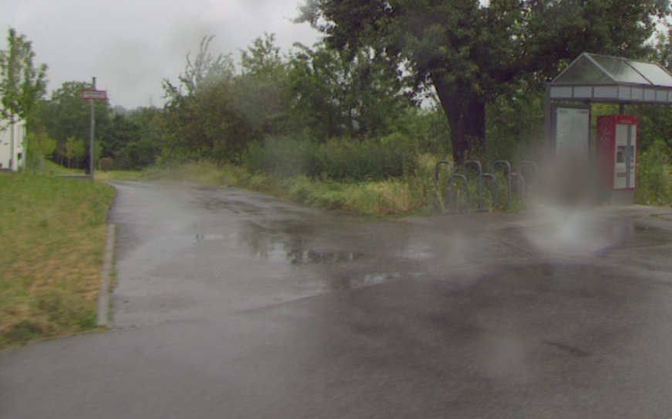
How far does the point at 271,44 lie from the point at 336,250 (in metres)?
30.1

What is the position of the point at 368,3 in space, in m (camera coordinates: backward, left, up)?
(-18.94, -0.83, 4.99)

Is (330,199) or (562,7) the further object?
(562,7)

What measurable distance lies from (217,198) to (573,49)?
909 centimetres

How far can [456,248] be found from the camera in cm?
898

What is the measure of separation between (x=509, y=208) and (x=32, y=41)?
1572 cm

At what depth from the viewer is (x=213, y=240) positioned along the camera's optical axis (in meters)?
9.26

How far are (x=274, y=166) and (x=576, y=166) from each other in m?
7.40

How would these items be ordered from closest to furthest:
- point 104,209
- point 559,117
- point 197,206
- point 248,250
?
point 248,250, point 104,209, point 197,206, point 559,117

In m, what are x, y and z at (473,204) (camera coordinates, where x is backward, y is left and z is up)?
(-14.48, -2.59, 0.10)

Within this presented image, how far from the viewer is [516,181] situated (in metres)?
15.8

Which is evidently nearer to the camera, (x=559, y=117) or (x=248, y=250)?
(x=248, y=250)

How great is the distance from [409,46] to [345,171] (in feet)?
10.0

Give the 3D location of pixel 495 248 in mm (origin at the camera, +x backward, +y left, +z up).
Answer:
(-9061, -1870, -433)

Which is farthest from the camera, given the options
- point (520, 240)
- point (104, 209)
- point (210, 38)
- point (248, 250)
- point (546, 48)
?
point (210, 38)

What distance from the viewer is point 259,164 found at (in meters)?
20.0

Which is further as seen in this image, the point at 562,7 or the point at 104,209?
the point at 562,7

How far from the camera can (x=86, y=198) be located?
13838 mm

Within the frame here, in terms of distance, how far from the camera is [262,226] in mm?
10619

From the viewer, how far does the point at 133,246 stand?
8964 millimetres

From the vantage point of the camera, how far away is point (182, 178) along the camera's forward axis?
106 feet

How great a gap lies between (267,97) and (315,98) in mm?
8148

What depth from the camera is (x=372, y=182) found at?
587 inches
